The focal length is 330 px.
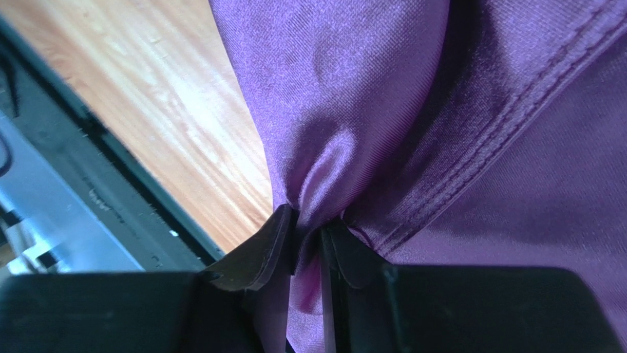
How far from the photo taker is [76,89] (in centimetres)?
24.2

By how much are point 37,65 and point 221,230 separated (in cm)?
21.7

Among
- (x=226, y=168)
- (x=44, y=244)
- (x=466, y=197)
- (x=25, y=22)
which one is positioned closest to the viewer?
(x=466, y=197)

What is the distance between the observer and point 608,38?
74 millimetres

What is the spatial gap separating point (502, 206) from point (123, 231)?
0.33 meters

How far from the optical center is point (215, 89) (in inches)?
6.25

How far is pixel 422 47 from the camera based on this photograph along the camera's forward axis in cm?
8.5

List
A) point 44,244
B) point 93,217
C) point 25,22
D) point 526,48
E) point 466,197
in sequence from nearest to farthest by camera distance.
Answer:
point 526,48, point 466,197, point 25,22, point 93,217, point 44,244

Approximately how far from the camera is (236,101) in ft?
0.51

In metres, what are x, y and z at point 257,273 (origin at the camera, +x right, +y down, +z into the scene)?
(-0.013, 0.022, 0.074)

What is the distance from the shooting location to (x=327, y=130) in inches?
4.14

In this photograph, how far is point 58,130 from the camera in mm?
294

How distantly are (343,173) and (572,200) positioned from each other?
0.213 ft

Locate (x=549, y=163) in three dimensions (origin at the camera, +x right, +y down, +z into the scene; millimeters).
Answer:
(65, -4, 92)

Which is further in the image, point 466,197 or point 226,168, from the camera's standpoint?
point 226,168

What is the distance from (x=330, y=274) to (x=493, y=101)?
65 millimetres

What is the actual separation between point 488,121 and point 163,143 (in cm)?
18.8

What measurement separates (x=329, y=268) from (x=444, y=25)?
0.07 meters

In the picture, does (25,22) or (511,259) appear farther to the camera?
(25,22)

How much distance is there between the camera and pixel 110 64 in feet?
0.66

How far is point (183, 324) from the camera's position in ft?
0.11

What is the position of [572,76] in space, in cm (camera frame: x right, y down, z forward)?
(6.2, -2.4, 8.0)

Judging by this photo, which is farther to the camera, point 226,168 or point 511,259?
point 226,168
